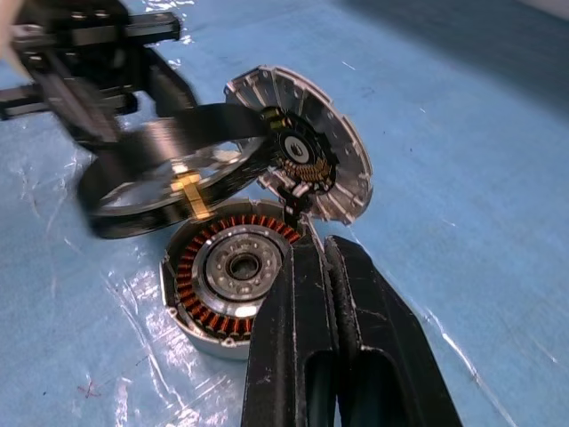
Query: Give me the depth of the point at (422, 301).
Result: 0.215 m
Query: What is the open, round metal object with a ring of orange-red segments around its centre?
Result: An electric motor stator in its housing
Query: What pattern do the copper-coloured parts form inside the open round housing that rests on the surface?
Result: They form a ring of evenly spaced segments around the central hub.
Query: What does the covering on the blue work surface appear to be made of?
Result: It appears to be made of shiny, wrinkled plastic sheeting.
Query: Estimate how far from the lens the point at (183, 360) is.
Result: 0.195 m
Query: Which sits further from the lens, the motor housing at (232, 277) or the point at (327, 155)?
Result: The motor housing at (232, 277)
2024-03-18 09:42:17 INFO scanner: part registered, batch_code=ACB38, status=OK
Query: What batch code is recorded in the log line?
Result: The batch code recorded in the log line is ACB38.
